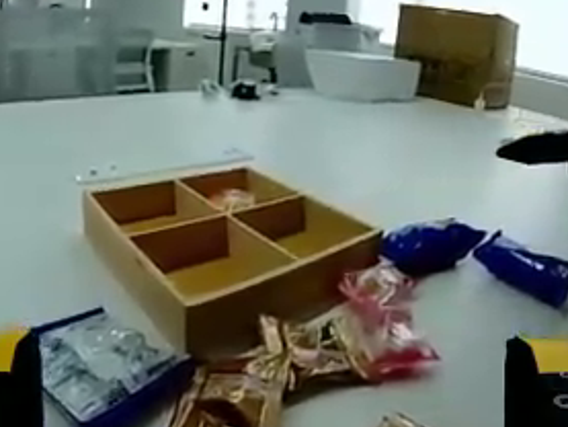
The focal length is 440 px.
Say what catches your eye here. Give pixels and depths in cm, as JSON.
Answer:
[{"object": "wooden four-compartment tray", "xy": [273, 292], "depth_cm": 31.0}, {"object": "cardboard box", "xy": [460, 56], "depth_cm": 157.3}]

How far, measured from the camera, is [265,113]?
1039 millimetres

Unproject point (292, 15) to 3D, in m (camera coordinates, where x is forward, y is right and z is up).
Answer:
(3.301, 0.079, 1.624)

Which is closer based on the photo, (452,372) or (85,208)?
(452,372)

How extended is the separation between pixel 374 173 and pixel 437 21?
1274 mm

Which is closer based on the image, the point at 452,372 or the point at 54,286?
the point at 452,372

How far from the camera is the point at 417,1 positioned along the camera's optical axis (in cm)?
253.4

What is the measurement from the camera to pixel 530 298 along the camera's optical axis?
1.214 feet

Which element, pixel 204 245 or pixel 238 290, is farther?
pixel 204 245

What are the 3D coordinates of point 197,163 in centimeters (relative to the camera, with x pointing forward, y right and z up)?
(64.7, -13.1, 7.5)

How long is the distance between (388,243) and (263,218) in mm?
125

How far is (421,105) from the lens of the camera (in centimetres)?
147.8

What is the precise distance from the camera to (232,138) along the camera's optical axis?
2.643 ft

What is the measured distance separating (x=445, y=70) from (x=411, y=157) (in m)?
1.036

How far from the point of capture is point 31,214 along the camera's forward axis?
42.9cm

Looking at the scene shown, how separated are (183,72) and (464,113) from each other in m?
2.631

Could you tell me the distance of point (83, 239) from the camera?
40.3 centimetres

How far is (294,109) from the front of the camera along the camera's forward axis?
1144 mm
